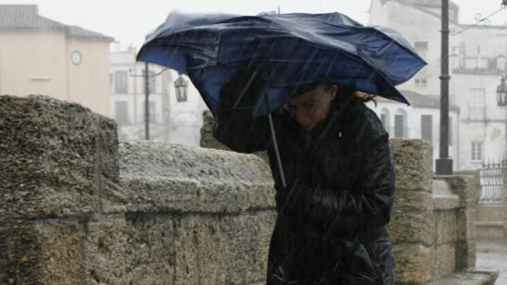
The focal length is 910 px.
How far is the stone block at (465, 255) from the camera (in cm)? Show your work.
Opposite edges: (465, 240), (465, 270)
Actual span ≈ 33.0 cm
Span in pixels = 270 - 240 = 30 px
Distance = focal length · actual span / span in pixels = 910 · 33.0 / 30 = 1001.0 cm
